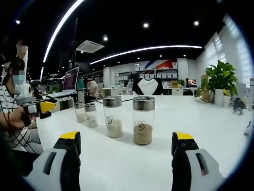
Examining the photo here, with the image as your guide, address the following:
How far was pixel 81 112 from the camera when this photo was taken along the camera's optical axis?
0.33 m

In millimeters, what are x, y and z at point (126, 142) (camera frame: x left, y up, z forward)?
(0, -129, 206)

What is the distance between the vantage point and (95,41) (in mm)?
2666

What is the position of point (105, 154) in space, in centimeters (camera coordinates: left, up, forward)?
(4.9, -13.8, 15.4)

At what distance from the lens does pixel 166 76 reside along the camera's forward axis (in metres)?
4.42

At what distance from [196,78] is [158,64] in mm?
2664

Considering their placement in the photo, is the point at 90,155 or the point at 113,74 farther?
the point at 113,74

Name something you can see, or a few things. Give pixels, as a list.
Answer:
- striped shirt (22,137)

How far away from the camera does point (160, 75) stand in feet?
15.19

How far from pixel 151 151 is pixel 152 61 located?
18.771ft

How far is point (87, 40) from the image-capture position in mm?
2181

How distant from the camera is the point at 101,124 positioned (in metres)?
0.32

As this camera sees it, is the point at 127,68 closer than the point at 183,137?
No

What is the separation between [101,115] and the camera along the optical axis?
0.42 m

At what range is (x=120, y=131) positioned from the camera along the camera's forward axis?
0.761ft

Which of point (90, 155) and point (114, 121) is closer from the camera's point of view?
point (90, 155)

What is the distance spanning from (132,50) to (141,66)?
182.1 cm

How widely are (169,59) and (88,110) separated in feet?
18.20
